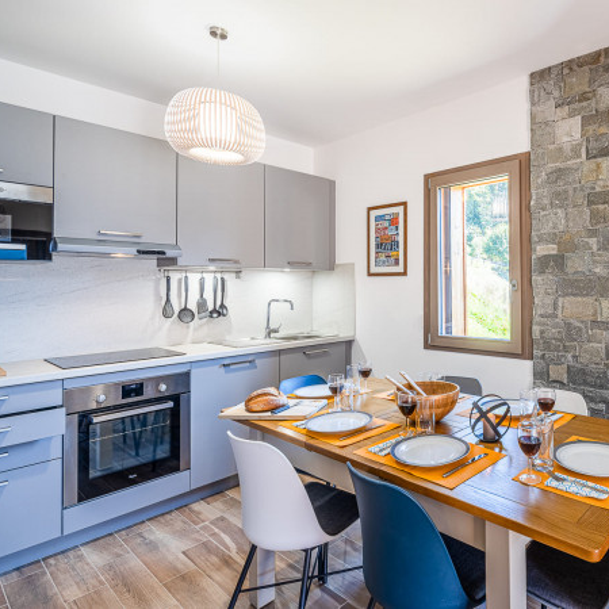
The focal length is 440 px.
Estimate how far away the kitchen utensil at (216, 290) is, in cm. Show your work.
Edges: (215, 275), (215, 317)
Actual span: about 32.2 cm
Span in the image = 317 - 275 = 42 px
Depth = focal length * actual span / span in the image = 440 * 32.2 / 42 = 337.3 cm
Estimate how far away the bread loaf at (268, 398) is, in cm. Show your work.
Edges: (244, 407), (286, 396)
Actual span: about 18.4 cm
Span in the image = sqrt((286 - 244)^2 + (407 - 396)^2) = 43 px
Depth = focal length * actual span / span in the image = 440 * 18.4 / 43 = 188.3 cm
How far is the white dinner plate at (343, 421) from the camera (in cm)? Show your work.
Edges: (305, 422), (371, 422)
Actual span: about 25.1 cm
Span in the image = 371 - 305 = 66 px
Depth = focal length * actual span / span in the image = 440 * 25.1 / 66 = 167.3 cm
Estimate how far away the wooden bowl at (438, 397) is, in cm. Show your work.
Edges: (419, 387), (458, 387)
Actual span: about 14.9 cm
Span in the image = 458 - 419 = 39 px
Depth = focal length * actual span / span in the image = 440 * 14.9 / 39 = 168.1 cm
